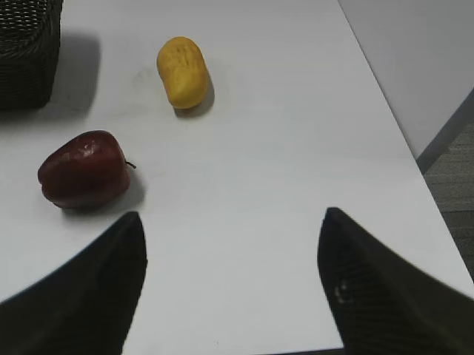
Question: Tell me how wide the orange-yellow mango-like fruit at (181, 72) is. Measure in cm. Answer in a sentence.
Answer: The real width of the orange-yellow mango-like fruit at (181, 72) is roughly 6 centimeters.

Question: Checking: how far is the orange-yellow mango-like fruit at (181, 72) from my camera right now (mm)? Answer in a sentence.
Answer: Seen from the camera, the orange-yellow mango-like fruit at (181, 72) lies at a depth of 468 millimeters.

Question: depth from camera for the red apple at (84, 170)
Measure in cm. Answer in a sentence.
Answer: From the lens, the red apple at (84, 170) is about 35 centimeters away.

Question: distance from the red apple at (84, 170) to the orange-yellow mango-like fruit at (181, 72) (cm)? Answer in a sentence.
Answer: The estimated distance from the orange-yellow mango-like fruit at (181, 72) to the red apple at (84, 170) is 19 centimeters.

